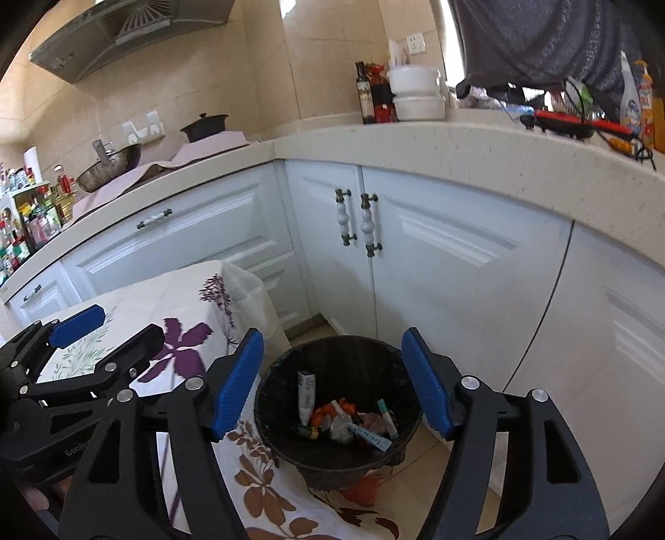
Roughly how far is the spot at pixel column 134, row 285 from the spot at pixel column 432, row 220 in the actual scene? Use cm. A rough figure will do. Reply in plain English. Measured in 3D, the distance from the spot at pixel column 134, row 285 to the spot at pixel column 432, row 220 is 57cm.
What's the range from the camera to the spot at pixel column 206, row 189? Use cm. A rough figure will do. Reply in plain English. The distance from the camera to the spot at pixel column 206, row 189 is 64cm.
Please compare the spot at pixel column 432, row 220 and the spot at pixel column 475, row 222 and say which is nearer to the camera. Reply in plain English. When the spot at pixel column 432, row 220 and the spot at pixel column 475, row 222 are compared by distance to the camera, the closer is the spot at pixel column 475, row 222.
